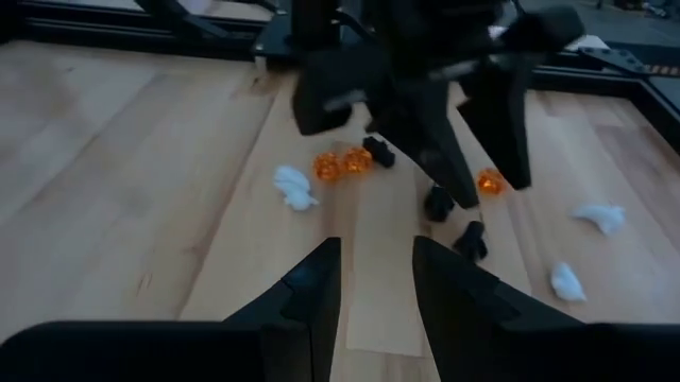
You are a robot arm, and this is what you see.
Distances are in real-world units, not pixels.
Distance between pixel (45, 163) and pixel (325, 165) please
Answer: 21.7 centimetres
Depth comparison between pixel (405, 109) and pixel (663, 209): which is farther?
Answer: Pixel (663, 209)
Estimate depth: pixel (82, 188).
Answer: 24.9 centimetres
